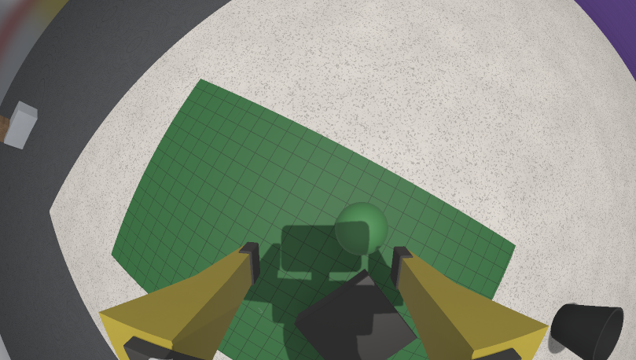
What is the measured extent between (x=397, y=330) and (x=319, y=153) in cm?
17.1

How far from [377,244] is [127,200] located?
278 millimetres

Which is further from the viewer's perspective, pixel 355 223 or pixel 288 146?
pixel 288 146

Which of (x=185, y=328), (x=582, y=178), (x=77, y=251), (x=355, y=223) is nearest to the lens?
(x=185, y=328)

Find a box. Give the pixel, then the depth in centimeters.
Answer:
(354, 325), 17.7 centimeters

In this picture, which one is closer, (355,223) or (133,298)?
(355,223)

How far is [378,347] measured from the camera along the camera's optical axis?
0.172 meters

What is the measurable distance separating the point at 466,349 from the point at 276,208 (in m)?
0.194

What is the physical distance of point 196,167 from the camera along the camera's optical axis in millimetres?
238

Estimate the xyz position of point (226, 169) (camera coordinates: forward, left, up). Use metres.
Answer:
(0.235, 0.090, 0.010)

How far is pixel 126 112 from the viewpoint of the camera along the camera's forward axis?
26.1 cm

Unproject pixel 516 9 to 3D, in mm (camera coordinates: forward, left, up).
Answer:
(256, -330, 286)

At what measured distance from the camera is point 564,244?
194 mm

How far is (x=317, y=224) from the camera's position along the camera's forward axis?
22.0cm

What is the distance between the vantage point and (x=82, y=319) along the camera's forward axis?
84.0 cm

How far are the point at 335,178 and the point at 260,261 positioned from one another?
102 millimetres

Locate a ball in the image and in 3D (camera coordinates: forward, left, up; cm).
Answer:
(362,228), at (17.5, -3.1, -3.4)

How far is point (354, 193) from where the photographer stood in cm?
22.3

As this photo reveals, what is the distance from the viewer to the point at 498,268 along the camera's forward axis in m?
0.199
